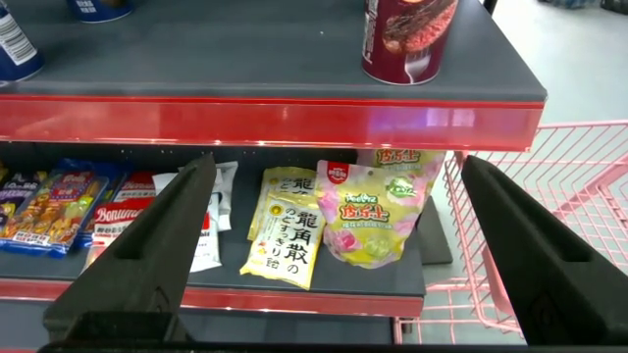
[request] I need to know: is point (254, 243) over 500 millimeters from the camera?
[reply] Yes
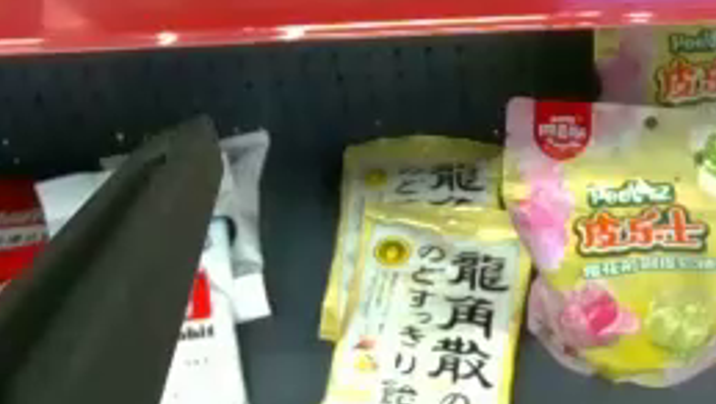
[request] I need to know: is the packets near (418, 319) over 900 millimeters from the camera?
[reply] No
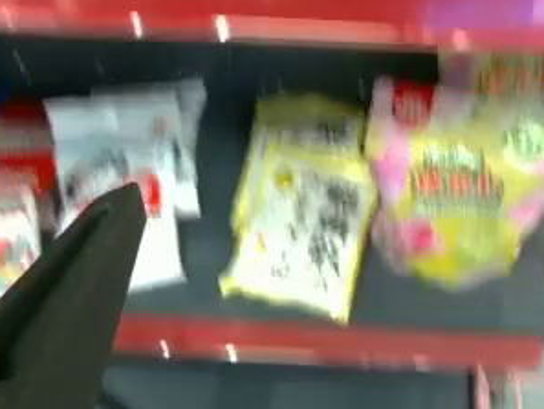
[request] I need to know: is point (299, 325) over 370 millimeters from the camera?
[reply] Yes
